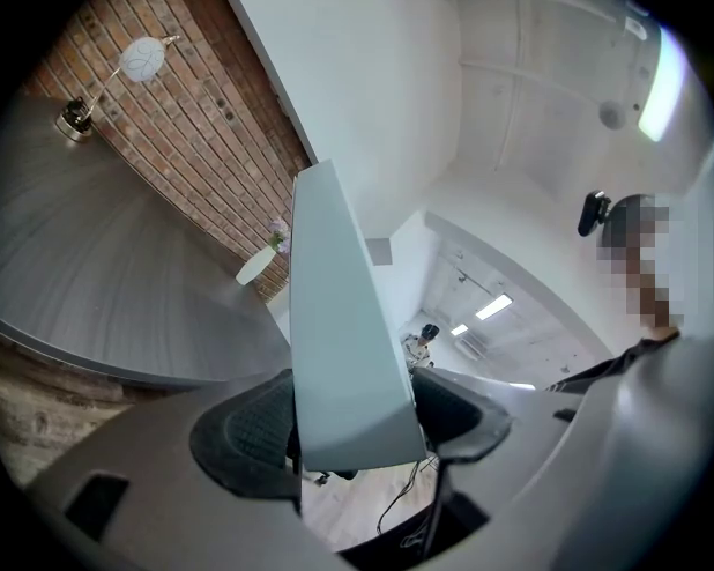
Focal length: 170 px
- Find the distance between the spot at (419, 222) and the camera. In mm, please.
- roughly 1550 mm
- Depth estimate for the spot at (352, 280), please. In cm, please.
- roughly 10.2 cm
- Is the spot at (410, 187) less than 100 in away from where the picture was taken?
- yes
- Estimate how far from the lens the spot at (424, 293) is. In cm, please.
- roughly 486.2 cm
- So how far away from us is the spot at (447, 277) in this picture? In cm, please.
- roughly 375.7 cm
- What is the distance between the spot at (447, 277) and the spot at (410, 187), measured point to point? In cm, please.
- roughly 287.8 cm
